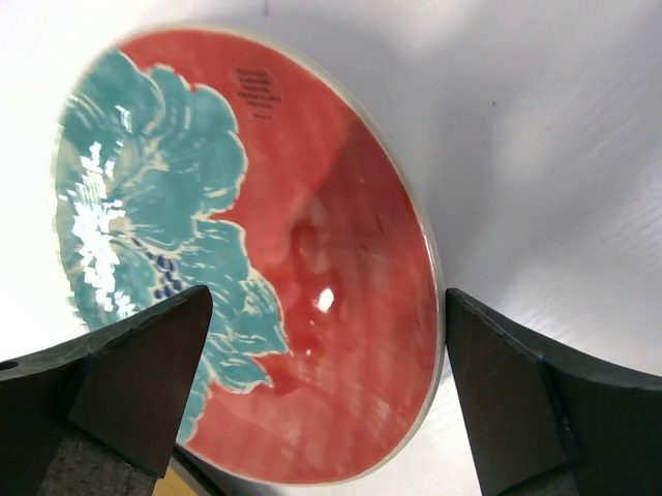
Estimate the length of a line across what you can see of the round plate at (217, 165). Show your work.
Real size ≈ 20.8 cm
Opposite edges: (95, 61), (403, 442)
Size in pixels = √((403 − 95)² + (442 − 61)²) = 490 px
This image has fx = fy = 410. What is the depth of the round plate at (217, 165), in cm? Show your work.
Distance from the camera = focal length × real size / size in pixels = 410 × 20.8 / 490 = 17.4 cm
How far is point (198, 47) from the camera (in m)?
0.15
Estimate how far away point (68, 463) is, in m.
0.07
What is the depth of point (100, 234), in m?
0.22
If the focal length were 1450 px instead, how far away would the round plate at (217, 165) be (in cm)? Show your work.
Distance from the camera = focal length × real size / size in pixels = 1450 × 20.8 / 490 = 61.6 cm
